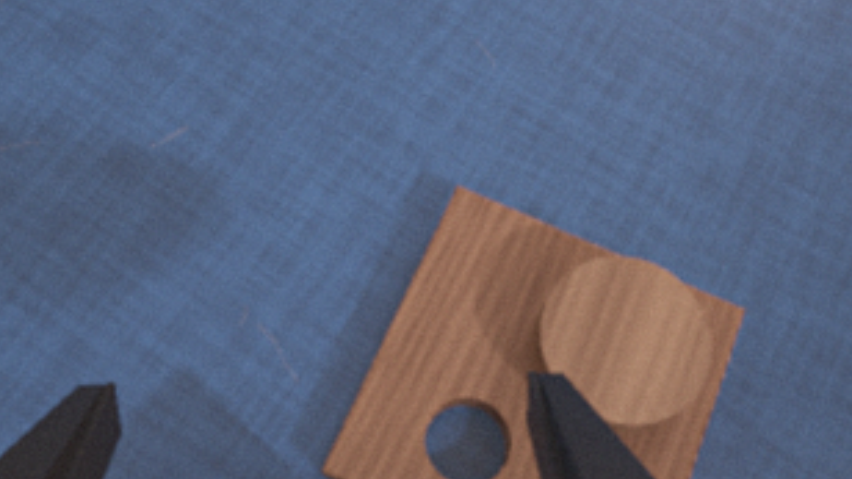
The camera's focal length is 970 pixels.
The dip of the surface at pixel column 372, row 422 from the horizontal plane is 0 degrees.
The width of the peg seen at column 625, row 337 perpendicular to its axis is 3.5 cm.
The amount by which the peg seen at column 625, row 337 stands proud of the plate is 1.4 cm.
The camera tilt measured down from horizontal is 70 degrees.
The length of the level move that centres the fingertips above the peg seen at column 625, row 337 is 6.4 cm.
